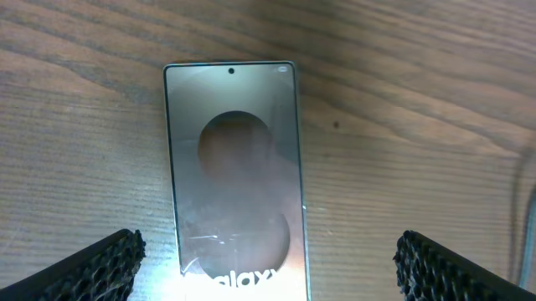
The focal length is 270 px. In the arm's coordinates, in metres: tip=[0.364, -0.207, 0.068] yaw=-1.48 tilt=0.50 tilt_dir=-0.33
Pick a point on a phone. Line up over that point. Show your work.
Phone: pixel (234, 167)
Spot straight below the gripper: (243, 206)
Offset right in the picture ≈ -0.006 m
Offset up in the picture ≈ 0.024 m
Picture right, in the arm's axes = (cos(yaw), sin(yaw)) = (cos(-1.48), sin(-1.48)) = (0.091, -0.996)
Picture up, in the arm's axes = (-sin(yaw), cos(yaw)) = (0.996, 0.091)
Move = offset right · picture right + offset up · picture up = -0.006 · (0.091, -0.996) + 0.024 · (0.996, 0.091) = (0.023, 0.008) m
Target = tip + move = (0.364, -0.207) + (0.023, 0.008) = (0.387, -0.199) m
Distance to move = √(0.023² + 0.008²) = 0.024 m
Lined up to begin with (within 0.02 m)? 0.024 ≥ 0.02, so no
